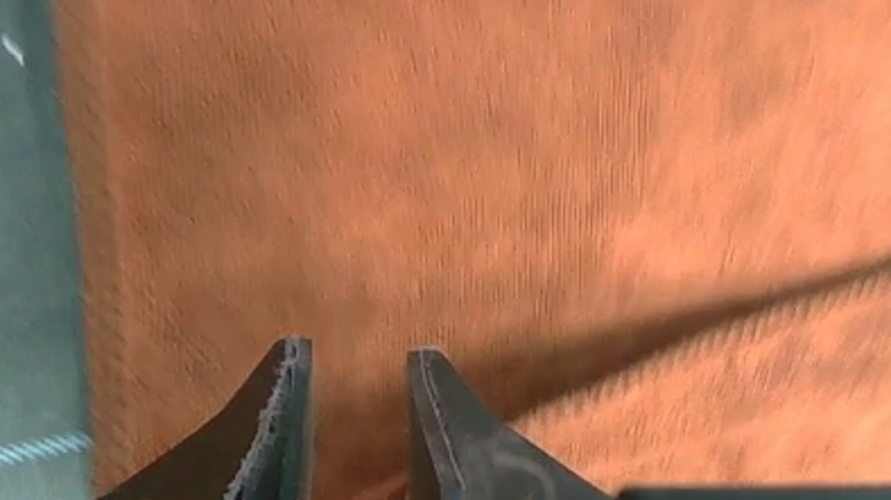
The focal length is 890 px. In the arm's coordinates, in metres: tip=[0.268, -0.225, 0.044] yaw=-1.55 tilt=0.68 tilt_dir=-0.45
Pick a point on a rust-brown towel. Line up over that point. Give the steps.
Rust-brown towel: at (634, 59)
Going straight down, the gripper lands at: (299, 304)
Gap right in the picture: about 0.074 m
Gap up in the picture: about 0.047 m
Picture right, in the arm's axes = (cos(yaw), sin(yaw)) = (cos(-1.55), sin(-1.55)) = (0.021, -1.000)
Picture up, in the arm's axes = (-sin(yaw), cos(yaw)) = (1.000, 0.021)
Move = gap right * picture right + gap up * picture up = 0.074 * (0.021, -1.000) + 0.047 * (1.000, 0.021) = (0.049, -0.073) m
Goal = tip + move = (0.268, -0.225) + (0.049, -0.073) = (0.317, -0.298) m
Distance to move = sqrt(0.049^2 + (-0.073)^2) = 0.088 m
Already lined up (within 0.02 m)? 0.088 >= 0.02, so no
